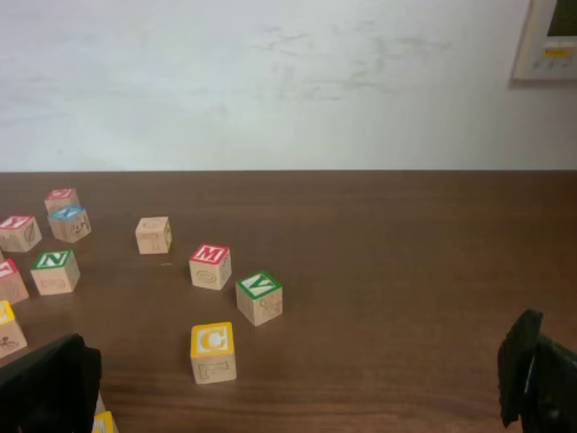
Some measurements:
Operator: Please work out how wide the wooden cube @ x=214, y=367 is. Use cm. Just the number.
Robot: 3
